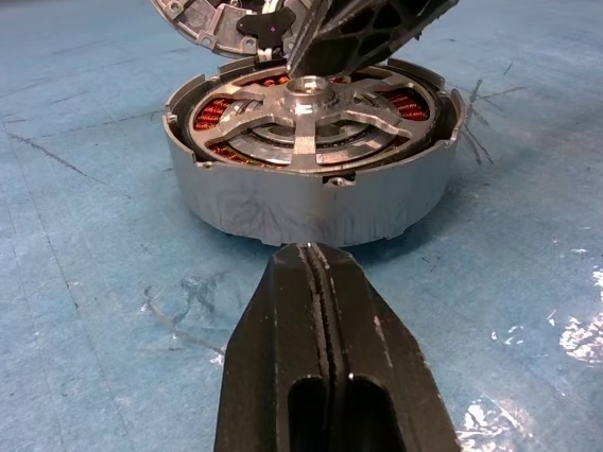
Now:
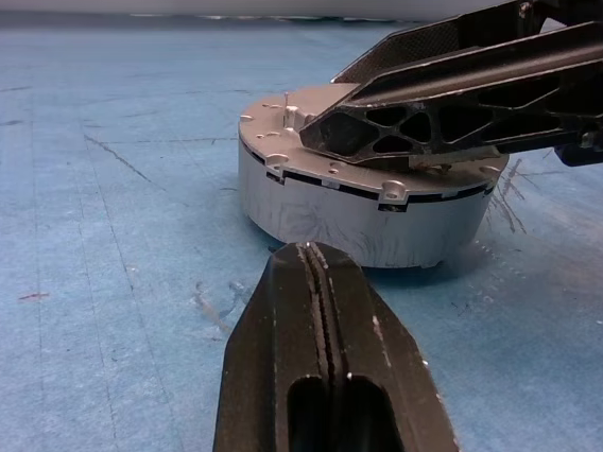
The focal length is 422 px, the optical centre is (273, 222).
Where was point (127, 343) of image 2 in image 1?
[77, 372]
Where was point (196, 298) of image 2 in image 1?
[148, 305]
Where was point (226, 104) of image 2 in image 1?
[162, 69]
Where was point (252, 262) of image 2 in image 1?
[205, 250]
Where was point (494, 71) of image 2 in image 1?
moved
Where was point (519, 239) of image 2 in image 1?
[487, 171]
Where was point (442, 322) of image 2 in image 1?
[413, 282]
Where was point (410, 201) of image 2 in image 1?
moved
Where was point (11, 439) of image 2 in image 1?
out of view
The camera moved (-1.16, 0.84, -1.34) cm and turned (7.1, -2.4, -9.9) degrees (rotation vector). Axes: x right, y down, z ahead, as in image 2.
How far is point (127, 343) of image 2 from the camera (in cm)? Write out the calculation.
Same point in image 1: (77, 372)
Lens distortion: small
Corrected for the turn = (77, 372) rotated by (-7.1, 2.4, 9.9) degrees = (61, 394)
Shift in x = 61 − 127 = -66 px
Pixels from centre = 61 − 273 = -212 px
Depth = (focal length × move right − pixels from centre × move ahead) / shift = (422 × (-1.16) − (-212) × (-1.34)) / (-66) = (-489.52 − 284.08) / (-66) = -773.6 / (-66) = 11.7 cm
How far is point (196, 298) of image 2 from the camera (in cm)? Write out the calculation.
Same point in image 1: (148, 305)
Lens distortion: small
Corrected for the turn = (148, 305) rotated by (-7.1, 2.4, 9.9) degrees = (146, 337)
Shift in x = 146 − 196 = -50 px
Pixels from centre = 146 − 273 = -127 px
Depth = (focal length × move right − pixels from centre × move ahead) / shift = (422 × (-1.16) − (-127) × (-1.34)) / (-50) = (-489.52 − 170.18) / (-50) = -659.7 / (-50) = 13.2 cm
